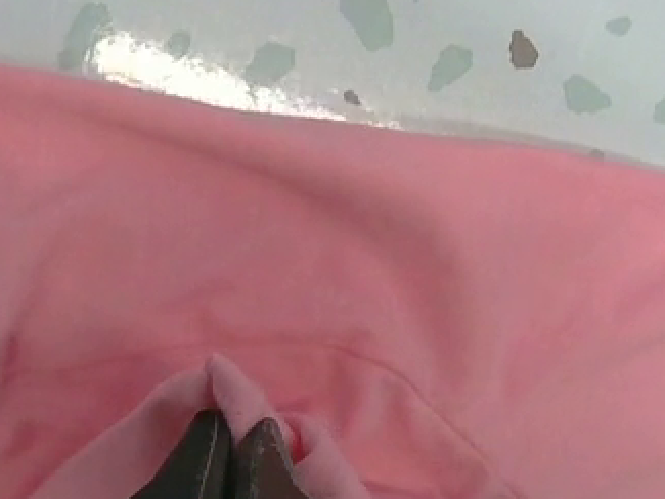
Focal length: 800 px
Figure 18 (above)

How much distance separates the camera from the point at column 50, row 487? Roughly 17 cm.
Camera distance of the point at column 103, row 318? It's about 18 cm away.
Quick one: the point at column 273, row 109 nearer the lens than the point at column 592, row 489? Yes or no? yes
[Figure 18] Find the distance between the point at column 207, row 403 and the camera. About 16 cm from the camera.
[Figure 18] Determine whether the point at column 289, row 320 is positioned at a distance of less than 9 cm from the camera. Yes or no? no
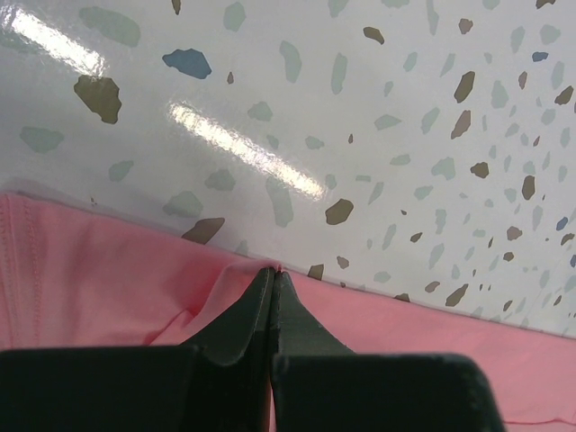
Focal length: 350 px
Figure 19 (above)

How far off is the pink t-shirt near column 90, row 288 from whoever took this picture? Its depth is about 15 cm.
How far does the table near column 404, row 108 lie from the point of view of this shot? Somewhere near 20 cm.
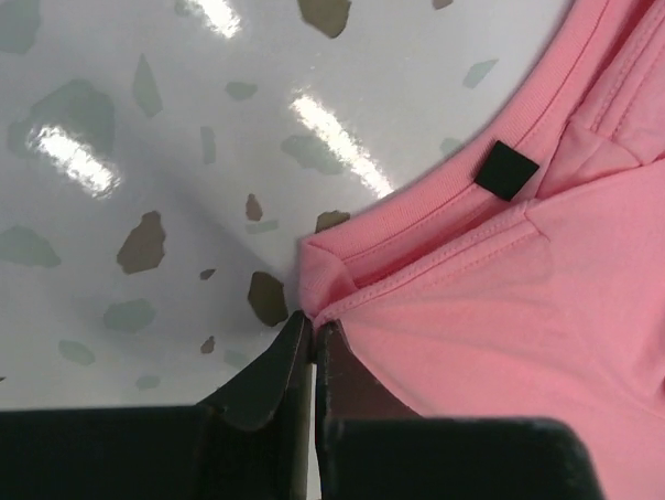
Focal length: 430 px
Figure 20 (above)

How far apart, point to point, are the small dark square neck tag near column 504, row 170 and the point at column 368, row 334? Around 7 cm, point to point.
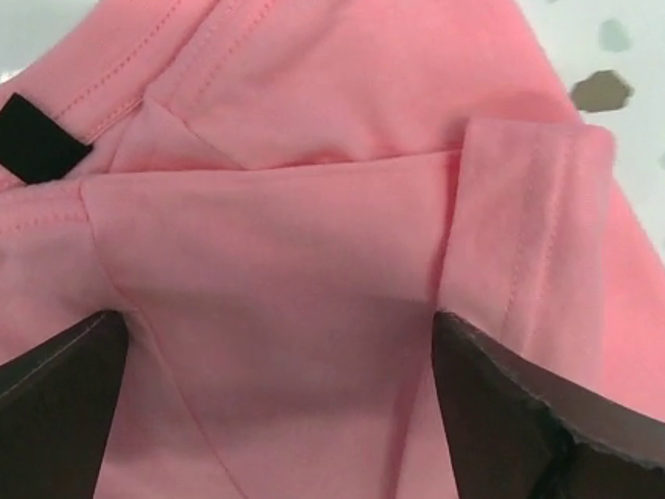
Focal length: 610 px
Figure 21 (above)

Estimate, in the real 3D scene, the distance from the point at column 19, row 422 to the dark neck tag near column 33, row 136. ~7 cm
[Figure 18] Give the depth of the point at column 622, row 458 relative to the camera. About 26 cm.
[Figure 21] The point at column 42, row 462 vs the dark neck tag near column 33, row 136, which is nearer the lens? The nearer one is the point at column 42, row 462.
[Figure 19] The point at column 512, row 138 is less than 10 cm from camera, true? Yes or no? no
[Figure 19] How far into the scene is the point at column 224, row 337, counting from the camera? About 8 cm from the camera.
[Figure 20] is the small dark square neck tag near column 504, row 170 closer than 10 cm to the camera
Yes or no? no
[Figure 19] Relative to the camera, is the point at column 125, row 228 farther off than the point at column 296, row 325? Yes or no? yes
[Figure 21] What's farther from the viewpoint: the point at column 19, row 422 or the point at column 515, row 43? The point at column 515, row 43 is the farther one.
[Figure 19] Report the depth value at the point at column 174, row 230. 17 cm.
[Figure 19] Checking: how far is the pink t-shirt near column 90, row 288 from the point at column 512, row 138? Close to 28 cm.
